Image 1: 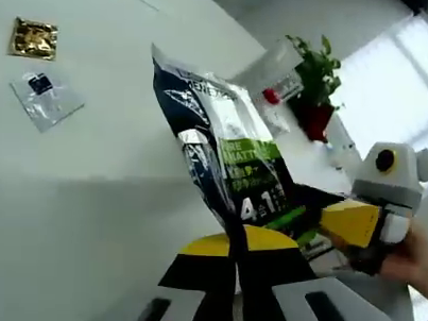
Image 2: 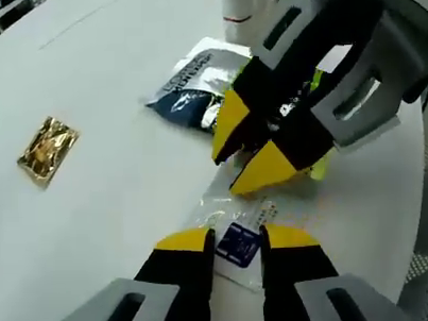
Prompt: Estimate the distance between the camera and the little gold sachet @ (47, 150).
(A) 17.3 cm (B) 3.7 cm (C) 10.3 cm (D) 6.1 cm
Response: (A) 17.3 cm

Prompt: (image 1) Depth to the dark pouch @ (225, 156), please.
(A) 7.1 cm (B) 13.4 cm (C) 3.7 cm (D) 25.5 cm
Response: (B) 13.4 cm

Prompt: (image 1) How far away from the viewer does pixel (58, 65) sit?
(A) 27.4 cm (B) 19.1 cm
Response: (B) 19.1 cm

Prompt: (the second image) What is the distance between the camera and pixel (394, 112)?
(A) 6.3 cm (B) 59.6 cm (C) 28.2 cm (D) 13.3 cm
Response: (A) 6.3 cm

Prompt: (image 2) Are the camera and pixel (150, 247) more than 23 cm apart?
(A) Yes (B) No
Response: (B) No

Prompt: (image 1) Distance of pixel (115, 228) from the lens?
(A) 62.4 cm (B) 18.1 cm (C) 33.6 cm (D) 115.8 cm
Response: (B) 18.1 cm

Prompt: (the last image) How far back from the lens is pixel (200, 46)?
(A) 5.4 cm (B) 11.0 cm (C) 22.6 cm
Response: (C) 22.6 cm

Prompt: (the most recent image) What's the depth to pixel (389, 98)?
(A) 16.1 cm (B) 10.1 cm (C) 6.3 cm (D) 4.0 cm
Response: (C) 6.3 cm

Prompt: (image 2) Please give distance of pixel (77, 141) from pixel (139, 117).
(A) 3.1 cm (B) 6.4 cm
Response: (B) 6.4 cm

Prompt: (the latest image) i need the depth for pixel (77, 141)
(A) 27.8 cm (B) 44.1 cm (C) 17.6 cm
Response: (C) 17.6 cm

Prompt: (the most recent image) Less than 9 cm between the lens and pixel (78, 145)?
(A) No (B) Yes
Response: (A) No

